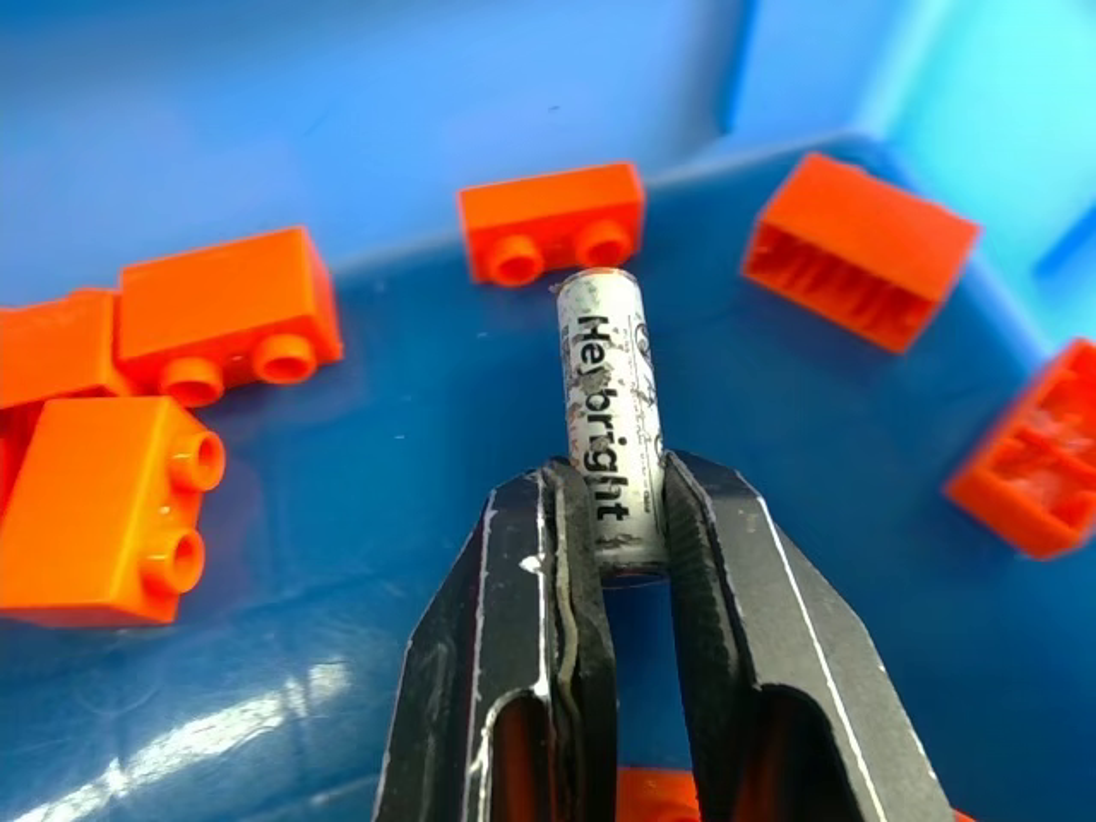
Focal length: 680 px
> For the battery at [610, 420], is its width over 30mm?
No.
